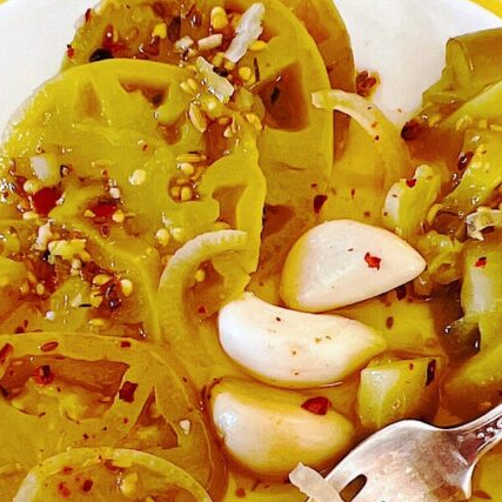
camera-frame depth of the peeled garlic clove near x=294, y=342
13.0 inches

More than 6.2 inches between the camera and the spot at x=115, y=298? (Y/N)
Y

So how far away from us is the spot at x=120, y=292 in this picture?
13.0 inches

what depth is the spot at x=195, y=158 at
13.2 inches

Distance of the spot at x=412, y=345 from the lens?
13.4 inches

